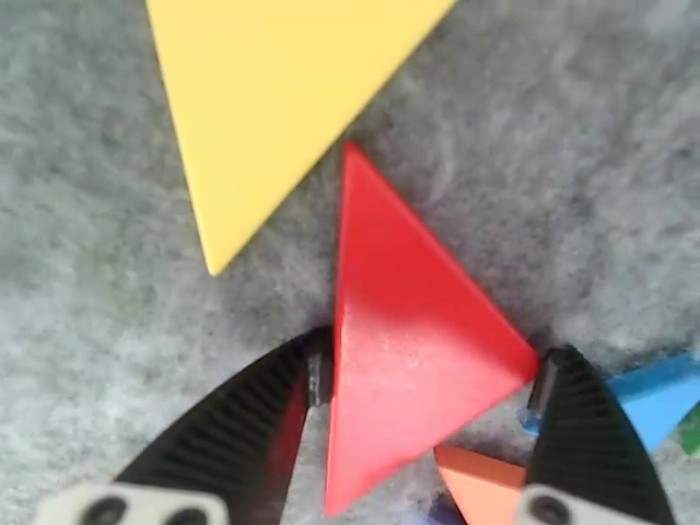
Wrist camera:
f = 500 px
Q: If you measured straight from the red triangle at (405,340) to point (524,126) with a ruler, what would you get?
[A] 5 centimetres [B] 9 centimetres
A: A
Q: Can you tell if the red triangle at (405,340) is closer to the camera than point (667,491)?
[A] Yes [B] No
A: A
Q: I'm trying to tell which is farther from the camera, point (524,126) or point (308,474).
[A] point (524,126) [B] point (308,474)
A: B
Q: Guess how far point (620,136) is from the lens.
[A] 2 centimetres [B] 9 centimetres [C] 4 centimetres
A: B
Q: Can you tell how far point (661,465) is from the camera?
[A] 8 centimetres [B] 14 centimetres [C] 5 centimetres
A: B
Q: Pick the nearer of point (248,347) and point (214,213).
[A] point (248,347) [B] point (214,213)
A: B
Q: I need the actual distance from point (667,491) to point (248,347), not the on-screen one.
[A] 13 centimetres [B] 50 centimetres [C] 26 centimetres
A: A
